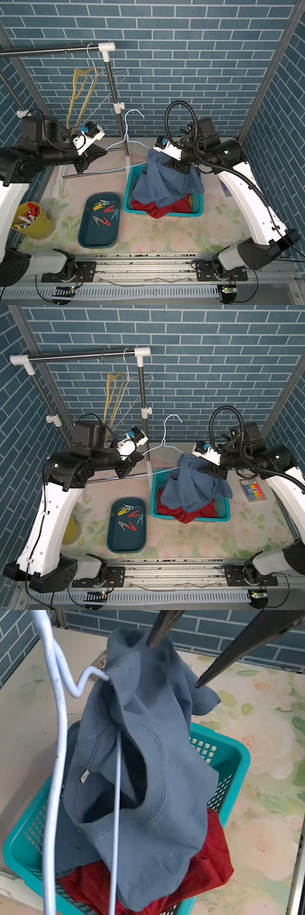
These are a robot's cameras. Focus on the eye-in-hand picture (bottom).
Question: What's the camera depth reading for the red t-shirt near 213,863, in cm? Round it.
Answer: 42 centimeters.

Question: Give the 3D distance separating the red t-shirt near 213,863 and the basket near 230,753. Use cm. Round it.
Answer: 19 centimeters.

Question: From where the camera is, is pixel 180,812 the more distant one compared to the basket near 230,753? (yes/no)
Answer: No.

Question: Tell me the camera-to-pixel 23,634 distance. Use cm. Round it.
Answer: 76 centimeters.

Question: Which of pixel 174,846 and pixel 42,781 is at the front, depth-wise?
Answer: Pixel 174,846.

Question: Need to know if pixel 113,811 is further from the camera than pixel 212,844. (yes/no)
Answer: No.

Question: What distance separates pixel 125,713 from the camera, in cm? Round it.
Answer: 25 centimeters.

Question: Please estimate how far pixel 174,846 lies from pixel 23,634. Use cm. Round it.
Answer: 72 centimeters.

